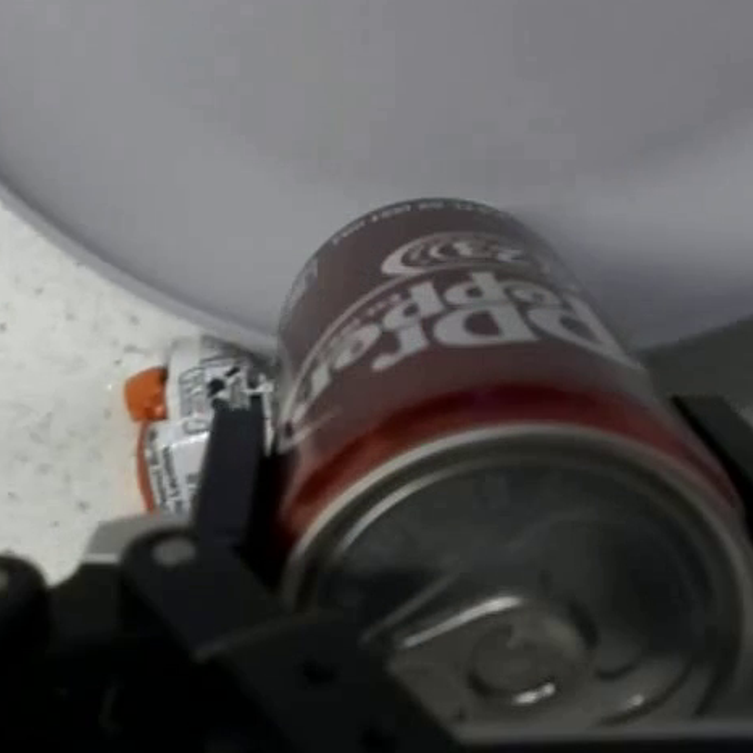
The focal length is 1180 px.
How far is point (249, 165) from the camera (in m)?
0.234
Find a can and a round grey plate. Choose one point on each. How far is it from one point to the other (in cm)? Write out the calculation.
Can: pixel (508, 511), depth ≈ 13.1 cm
Round grey plate: pixel (695, 12), depth ≈ 22.2 cm
Gap in the image plane ≈ 9.8 cm
Depth gap = 22.2 - 13.1 = 9.1 cm
Total distance = √(gap in the image plane² + depth gap²) = √(9.8² + 9.1²) = 13.4 cm
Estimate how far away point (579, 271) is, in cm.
23.5
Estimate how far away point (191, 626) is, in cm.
10.6
